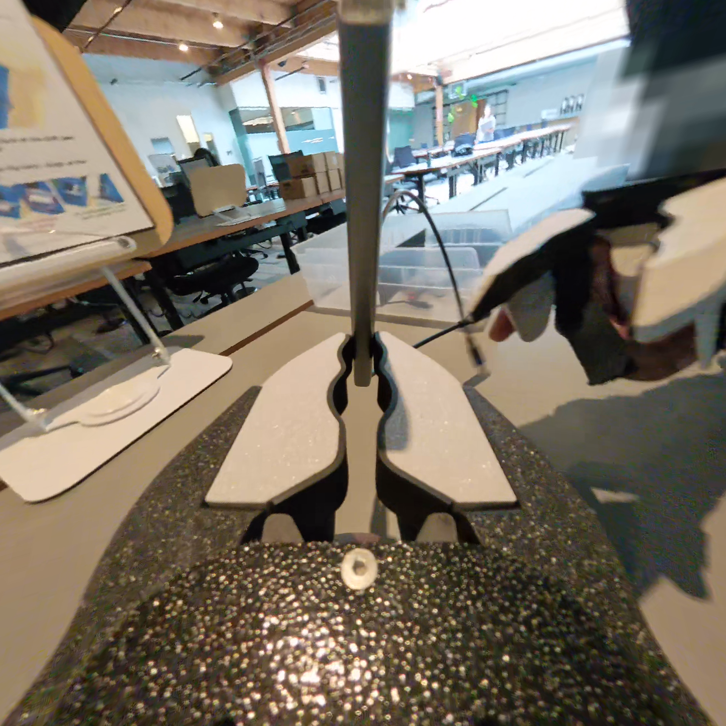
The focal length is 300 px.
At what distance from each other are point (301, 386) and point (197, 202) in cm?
198.3

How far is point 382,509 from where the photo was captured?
0.699 feet

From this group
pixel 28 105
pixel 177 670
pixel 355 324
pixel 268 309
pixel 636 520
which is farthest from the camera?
pixel 268 309

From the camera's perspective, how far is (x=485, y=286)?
0.464ft

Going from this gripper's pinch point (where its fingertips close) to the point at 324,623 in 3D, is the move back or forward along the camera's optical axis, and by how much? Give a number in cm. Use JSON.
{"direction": "back", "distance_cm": 10.0}

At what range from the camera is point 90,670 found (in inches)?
1.54

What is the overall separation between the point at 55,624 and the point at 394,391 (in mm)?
261

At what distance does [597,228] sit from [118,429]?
0.439 meters

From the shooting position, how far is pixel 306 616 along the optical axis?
0.144 feet

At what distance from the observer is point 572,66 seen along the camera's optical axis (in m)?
4.801

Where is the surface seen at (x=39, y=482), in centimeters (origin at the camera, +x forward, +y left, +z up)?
(27.3, 29.0, -10.7)

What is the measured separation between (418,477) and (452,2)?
731.6 centimetres

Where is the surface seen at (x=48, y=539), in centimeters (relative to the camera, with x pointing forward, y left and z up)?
(23.0, 23.7, -13.3)

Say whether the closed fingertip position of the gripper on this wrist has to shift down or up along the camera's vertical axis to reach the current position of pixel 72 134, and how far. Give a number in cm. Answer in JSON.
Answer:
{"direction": "up", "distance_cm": 23.5}

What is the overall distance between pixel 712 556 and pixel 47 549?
427 mm

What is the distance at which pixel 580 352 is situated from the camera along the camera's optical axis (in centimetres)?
17.1

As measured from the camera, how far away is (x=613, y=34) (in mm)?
4412

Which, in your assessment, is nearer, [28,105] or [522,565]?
[522,565]

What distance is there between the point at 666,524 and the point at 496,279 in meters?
0.185

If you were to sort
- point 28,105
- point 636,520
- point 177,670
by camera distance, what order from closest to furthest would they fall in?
point 177,670 < point 636,520 < point 28,105

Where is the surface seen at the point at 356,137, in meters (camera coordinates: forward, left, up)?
(0.058, 0.001, 0.043)

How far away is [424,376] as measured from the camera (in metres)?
0.098

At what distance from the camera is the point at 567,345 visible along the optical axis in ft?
1.111

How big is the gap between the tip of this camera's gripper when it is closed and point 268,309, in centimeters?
45.4

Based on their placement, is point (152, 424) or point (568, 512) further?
point (152, 424)

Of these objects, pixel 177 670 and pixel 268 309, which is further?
pixel 268 309

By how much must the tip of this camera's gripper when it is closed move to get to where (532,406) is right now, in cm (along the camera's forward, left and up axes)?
(13.0, -15.3, -5.0)
